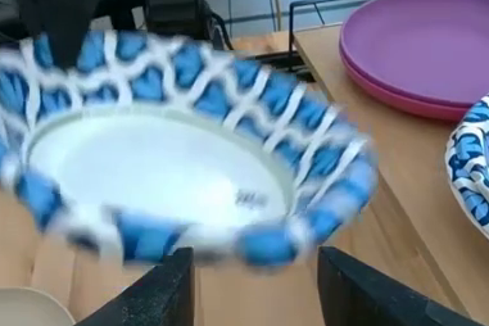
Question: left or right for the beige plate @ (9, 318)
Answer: The beige plate @ (9, 318)? left.

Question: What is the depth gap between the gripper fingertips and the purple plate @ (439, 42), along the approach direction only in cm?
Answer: About 33.6 centimetres, forward only.

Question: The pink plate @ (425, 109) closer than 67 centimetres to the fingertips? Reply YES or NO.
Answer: YES

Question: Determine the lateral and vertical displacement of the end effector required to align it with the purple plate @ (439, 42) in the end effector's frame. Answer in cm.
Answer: It's 20.2 centimetres to the right and 5.0 centimetres up.

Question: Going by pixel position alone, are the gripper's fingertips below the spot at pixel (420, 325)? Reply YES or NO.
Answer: NO.

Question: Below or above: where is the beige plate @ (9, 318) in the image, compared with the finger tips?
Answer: The beige plate @ (9, 318) appears below the finger tips in the image.

